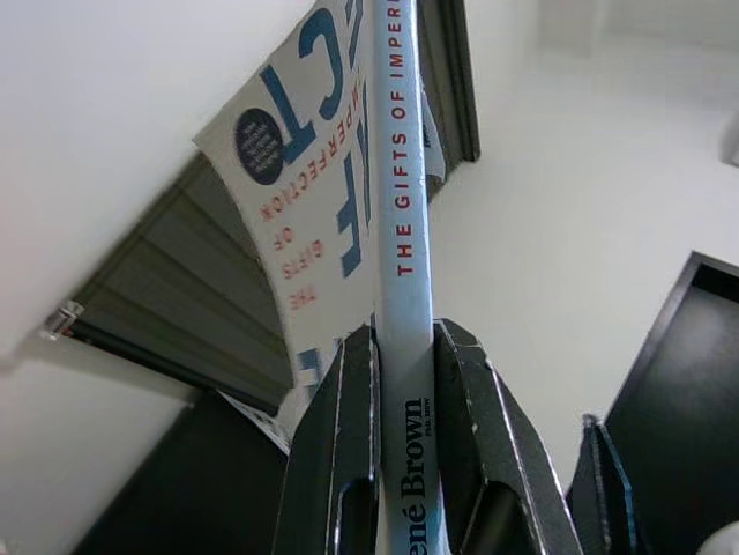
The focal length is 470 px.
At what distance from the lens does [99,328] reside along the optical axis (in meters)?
0.87

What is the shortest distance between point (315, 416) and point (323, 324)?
0.10 m

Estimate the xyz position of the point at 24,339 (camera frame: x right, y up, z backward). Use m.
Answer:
(-0.578, -0.108, -0.793)

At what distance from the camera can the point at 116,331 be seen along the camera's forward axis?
0.89m

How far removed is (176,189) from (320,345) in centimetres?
80.1

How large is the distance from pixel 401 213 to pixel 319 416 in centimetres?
4.6

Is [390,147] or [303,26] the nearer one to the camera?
[390,147]

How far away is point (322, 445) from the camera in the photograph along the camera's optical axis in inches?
2.78

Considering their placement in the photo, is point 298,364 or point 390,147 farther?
point 298,364

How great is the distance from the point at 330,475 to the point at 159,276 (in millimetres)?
931

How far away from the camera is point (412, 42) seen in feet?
0.39

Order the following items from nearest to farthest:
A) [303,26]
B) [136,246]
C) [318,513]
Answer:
1. [318,513]
2. [303,26]
3. [136,246]

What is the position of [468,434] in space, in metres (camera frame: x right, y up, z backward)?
(0.015, -0.025, -0.073)

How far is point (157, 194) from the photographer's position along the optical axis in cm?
86.0

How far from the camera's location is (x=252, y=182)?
0.20 meters

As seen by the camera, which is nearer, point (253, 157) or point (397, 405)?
point (397, 405)

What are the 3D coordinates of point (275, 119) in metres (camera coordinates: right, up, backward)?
(-0.037, 0.060, -0.184)

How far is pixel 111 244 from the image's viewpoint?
33.02 inches

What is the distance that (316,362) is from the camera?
0.575 feet

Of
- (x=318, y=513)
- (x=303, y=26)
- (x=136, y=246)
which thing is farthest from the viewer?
(x=136, y=246)

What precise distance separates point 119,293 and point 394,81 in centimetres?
88.7

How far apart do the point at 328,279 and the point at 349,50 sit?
7.4 centimetres

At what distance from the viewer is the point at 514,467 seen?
0.216 feet
